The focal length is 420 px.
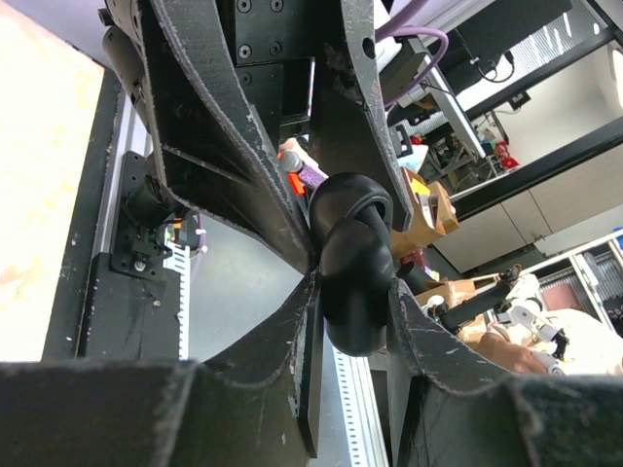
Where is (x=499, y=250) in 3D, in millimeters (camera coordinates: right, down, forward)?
(2229, 201, 4779)

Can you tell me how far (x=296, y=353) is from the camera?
0.281 ft

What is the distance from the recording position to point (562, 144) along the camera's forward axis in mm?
4196

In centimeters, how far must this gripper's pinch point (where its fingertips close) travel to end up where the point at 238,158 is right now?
6.6

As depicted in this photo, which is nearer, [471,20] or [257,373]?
[257,373]

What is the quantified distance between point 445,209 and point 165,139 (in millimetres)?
3867

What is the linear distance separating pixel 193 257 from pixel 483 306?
70.8cm

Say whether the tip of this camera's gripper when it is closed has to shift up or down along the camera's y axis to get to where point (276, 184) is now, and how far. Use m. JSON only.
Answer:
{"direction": "up", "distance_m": 0.037}

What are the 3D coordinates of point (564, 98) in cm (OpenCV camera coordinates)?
(272.0, -145.6, 425.9)

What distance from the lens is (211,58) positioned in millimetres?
142

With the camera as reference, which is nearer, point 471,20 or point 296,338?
point 296,338

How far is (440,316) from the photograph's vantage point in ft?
3.46

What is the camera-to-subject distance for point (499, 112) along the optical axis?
4720 mm

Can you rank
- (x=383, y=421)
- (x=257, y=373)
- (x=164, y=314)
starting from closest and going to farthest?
(x=257, y=373) → (x=164, y=314) → (x=383, y=421)

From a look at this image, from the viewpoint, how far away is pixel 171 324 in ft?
1.87

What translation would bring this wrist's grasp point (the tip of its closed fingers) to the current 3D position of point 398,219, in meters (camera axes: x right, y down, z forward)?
(0.022, -0.025, 0.030)

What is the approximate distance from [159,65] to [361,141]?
3.25 inches

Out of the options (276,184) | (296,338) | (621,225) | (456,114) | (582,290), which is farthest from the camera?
(621,225)

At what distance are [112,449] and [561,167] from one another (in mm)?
4798

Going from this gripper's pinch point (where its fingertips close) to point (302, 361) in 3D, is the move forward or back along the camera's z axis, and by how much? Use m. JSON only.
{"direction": "back", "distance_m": 0.058}

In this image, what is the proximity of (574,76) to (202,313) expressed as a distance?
197.25 inches

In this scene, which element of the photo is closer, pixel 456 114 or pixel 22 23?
pixel 22 23

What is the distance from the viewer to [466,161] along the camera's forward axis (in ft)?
18.82

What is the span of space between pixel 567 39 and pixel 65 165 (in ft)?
16.44

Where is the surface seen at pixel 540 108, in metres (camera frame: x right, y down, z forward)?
(2.526, -1.382, 4.390)

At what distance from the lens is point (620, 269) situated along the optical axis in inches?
121.13

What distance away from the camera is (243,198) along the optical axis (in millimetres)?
174
